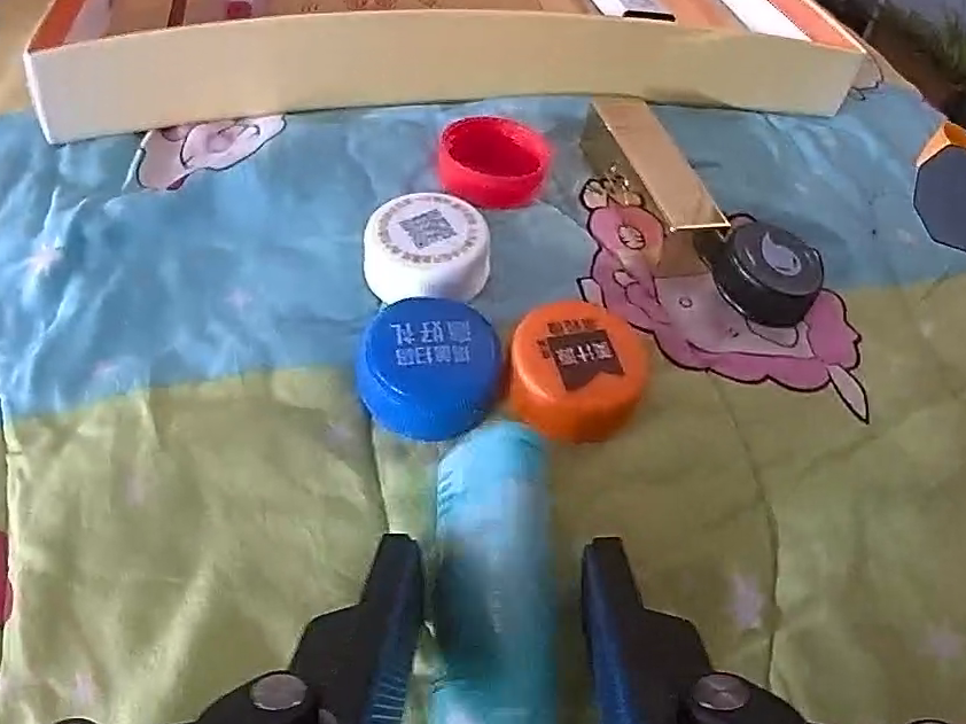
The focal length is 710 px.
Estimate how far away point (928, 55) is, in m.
1.128
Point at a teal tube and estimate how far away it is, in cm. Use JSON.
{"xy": [495, 654], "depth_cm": 10.7}
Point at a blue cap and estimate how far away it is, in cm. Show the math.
Pixel: (426, 368)
Edge pixels: (355, 370), (503, 370)
Size in the image = 503 − 355 = 148 px
Actual size ≈ 3.0 cm
Depth = focal length × actual size ÷ size in the image = 710 × 3.0 ÷ 148 = 14.4 cm
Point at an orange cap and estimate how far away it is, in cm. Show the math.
Pixel: (578, 371)
Edge pixels: (509, 340), (638, 404)
Size in the image = √((638 − 509)² + (404 − 340)²) = 144 px
Actual size ≈ 3.0 cm
Depth = focal length × actual size ÷ size in the image = 710 × 3.0 ÷ 144 = 14.8 cm
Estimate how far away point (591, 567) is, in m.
0.112
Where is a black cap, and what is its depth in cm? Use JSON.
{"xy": [771, 272], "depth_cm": 17.5}
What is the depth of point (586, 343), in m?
0.148
